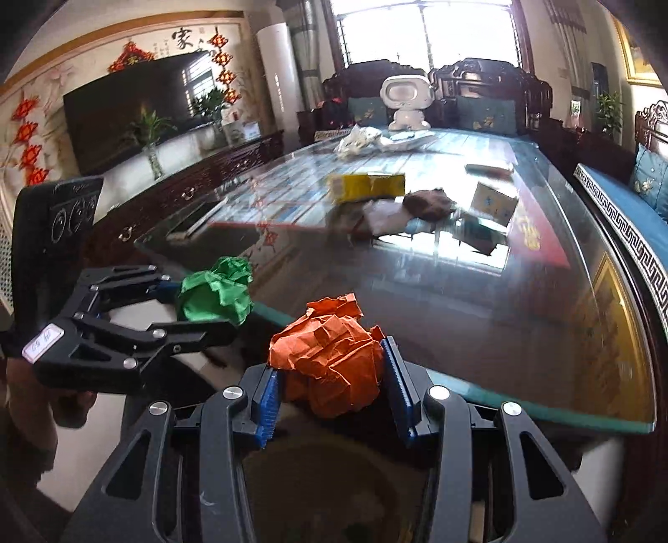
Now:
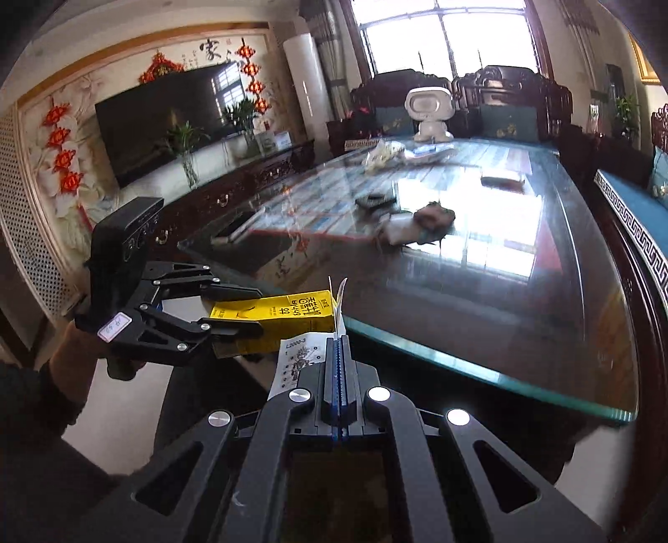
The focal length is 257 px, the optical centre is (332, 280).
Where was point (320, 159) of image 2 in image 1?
[288, 150]
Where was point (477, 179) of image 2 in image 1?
[461, 167]
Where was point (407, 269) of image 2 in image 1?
[395, 265]
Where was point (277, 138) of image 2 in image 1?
[245, 128]
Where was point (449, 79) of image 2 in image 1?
[425, 71]
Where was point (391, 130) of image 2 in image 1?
[363, 121]
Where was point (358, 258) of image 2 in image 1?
[334, 252]
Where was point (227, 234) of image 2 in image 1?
[185, 229]
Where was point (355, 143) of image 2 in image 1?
[325, 134]
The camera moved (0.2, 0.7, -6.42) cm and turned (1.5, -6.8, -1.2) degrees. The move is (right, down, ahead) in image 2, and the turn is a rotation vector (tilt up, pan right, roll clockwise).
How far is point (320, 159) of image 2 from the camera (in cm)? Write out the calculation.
In image 1: (288, 150)
Lens distortion: too large to triangulate
Estimated depth ≈ 231.1 cm
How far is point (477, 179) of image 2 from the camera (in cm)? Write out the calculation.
In image 1: (461, 167)
Lens distortion: too large to triangulate
Estimated depth ≈ 56.4 cm
